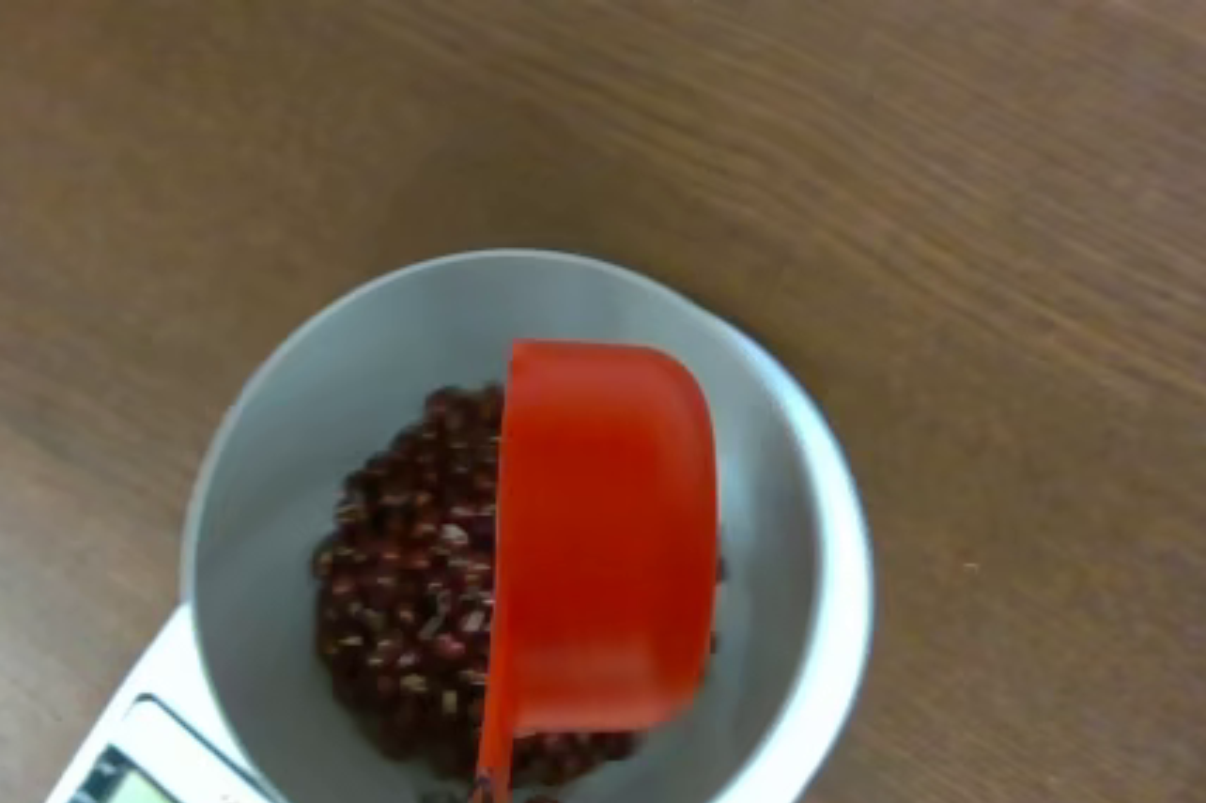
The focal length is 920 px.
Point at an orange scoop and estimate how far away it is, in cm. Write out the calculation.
Position in the image: (610, 483)
Endpoints: (496, 578), (710, 593)
Size in pixels = √((710 − 496)² + (593 − 578)²) = 215 px
Actual size ≈ 2.6 cm
Distance from the camera = focal length × actual size ÷ size in pixels = 920 × 2.6 ÷ 215 = 11.1 cm
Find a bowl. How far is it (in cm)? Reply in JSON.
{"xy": [415, 336], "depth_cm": 19.6}
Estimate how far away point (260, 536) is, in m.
0.193
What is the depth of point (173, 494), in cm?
27.5
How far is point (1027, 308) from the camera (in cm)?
24.8
